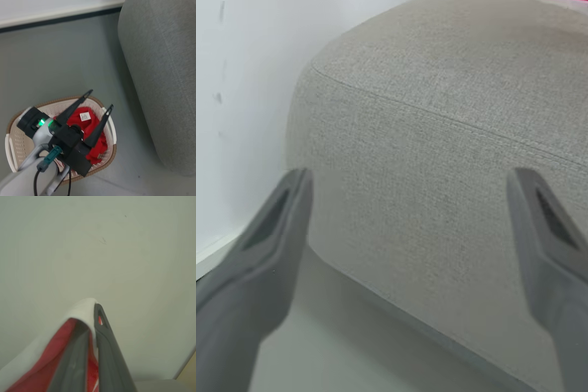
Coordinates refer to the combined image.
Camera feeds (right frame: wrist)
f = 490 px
[request] Find the depth of point column 354, row 141. I need it in mm.
[reply] 434 mm
[request] camera to point column 563, row 114 longer than camera to point column 224, row 215?
[reply] no
[request] I need to know which of point column 539, row 49 and point column 489, row 13 is farther from the camera.
[reply] point column 489, row 13
[request] What's the range from the camera to point column 492, row 158? I need it in mm.
[reply] 361 mm
[request] Not the pixel distance, the real one: how far is point column 563, row 114 from point column 492, row 158? I need it in mm.
[reply] 61 mm
